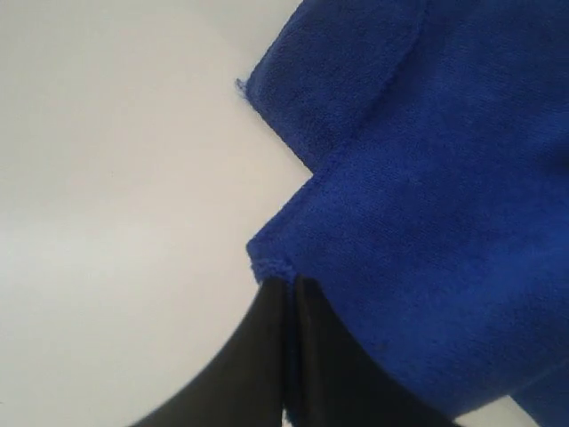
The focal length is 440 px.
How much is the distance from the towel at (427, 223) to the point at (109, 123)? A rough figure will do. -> 198 millimeters
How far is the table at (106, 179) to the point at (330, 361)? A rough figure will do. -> 230 millimeters
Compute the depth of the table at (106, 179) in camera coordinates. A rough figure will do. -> 271 millimeters
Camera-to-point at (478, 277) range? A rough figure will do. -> 165 millimeters
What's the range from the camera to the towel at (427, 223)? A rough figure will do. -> 176 millimeters
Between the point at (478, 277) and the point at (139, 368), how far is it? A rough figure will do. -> 193 millimeters
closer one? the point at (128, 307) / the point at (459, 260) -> The point at (459, 260)
